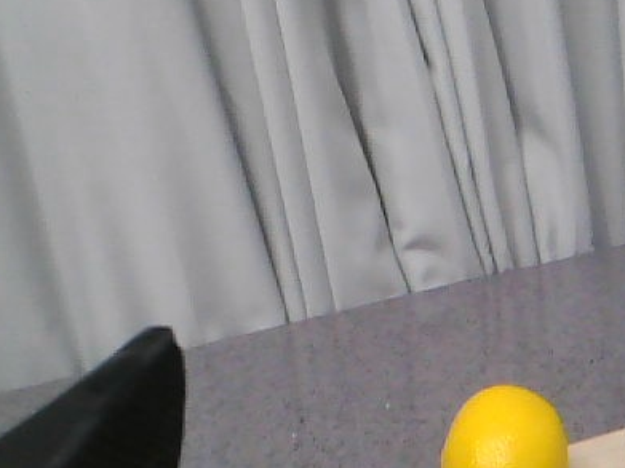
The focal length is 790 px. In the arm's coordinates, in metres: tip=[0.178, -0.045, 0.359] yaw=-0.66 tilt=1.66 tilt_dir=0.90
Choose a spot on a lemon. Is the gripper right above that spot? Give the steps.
Lemon: at (505, 444)
Going straight down, the gripper lands: below the picture
Error right in the picture ≈ 0.031 m
Error up in the picture ≈ 0.246 m
Picture right, in the arm's axes = (cos(yaw), sin(yaw)) = (cos(-0.66), sin(-0.66)) = (0.790, -0.613)
Picture up, in the arm's axes = (-sin(yaw), cos(yaw)) = (0.613, 0.790)
Move = error right × picture right + error up × picture up = 0.031 × (0.790, -0.613) + 0.246 × (0.613, 0.790) = (0.175, 0.175) m
New position = tip + move = (0.178, -0.045) + (0.175, 0.175) = (0.353, 0.130) m
Length of the move = √(0.175² + 0.175²) = 0.247 m
Lined up (within 0.02 m)? 0.247 ≥ 0.02, so no
